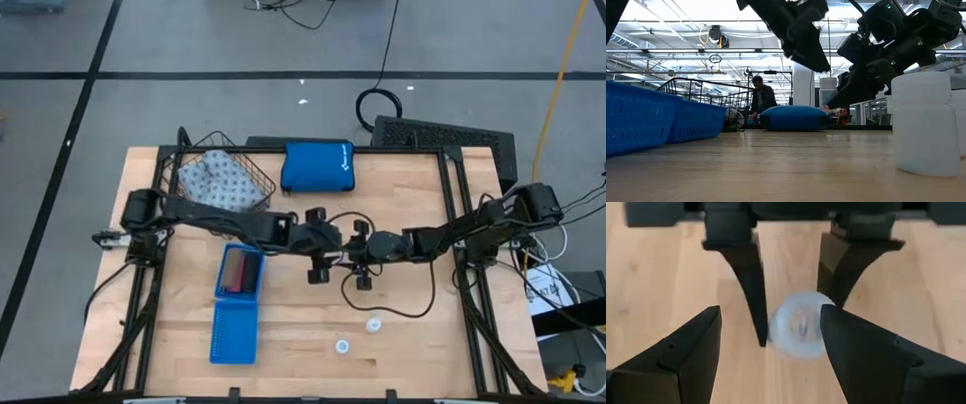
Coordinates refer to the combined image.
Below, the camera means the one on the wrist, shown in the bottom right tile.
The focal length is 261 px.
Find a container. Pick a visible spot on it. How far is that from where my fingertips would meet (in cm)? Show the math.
Where the fingertips would meet: pixel (771, 313), depth ~ 11.0 cm
Container: pixel (800, 326), depth ~ 13.6 cm
Forward = object depth - fingertip depth = 13.6 - 11.0 = 2.6 cm
Right of the fingertips ~ 1.8 cm
Down from the fingertips ~ 1.2 cm
Distance = sqrt(forward**2 + right**2 + down**2) = sqrt(2.6**2 + 1.8**2 + 1.2**2) = 3.4 cm
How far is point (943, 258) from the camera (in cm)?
23.4
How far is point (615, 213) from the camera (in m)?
0.33
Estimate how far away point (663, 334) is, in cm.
25.5
